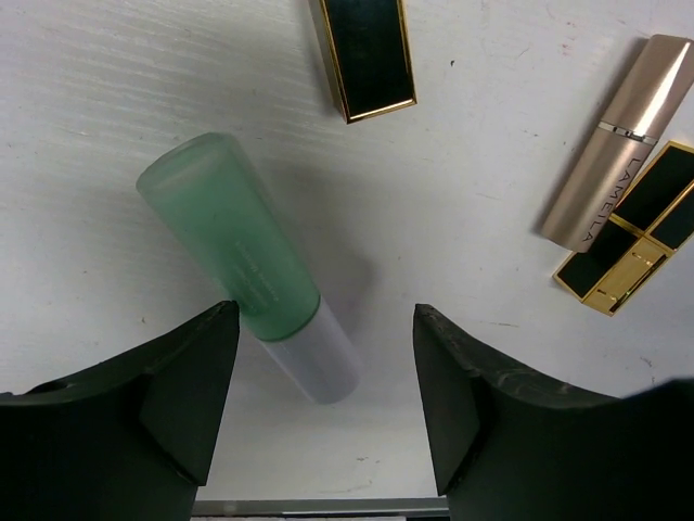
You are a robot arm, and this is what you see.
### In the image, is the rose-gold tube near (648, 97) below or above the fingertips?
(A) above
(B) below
A

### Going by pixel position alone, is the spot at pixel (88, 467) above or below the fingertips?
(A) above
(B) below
B

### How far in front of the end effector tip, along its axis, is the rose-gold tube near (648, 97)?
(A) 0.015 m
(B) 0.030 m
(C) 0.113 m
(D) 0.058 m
D

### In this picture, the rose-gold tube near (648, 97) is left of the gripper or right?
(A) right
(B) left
A

